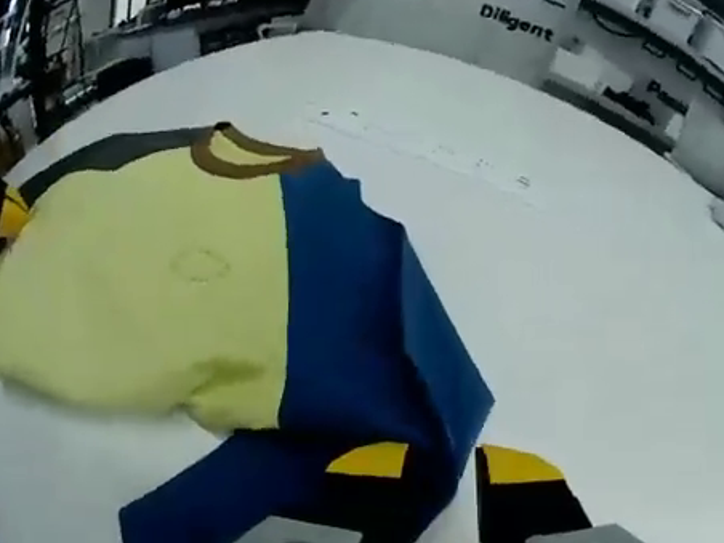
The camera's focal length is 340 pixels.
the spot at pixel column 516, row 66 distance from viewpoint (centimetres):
188.9
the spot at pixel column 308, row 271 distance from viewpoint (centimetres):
18.8
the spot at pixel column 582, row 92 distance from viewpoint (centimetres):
132.2
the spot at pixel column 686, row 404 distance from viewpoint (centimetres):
13.8
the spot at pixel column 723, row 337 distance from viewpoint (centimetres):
18.0
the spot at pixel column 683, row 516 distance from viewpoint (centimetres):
8.5
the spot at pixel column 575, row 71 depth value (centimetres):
129.6
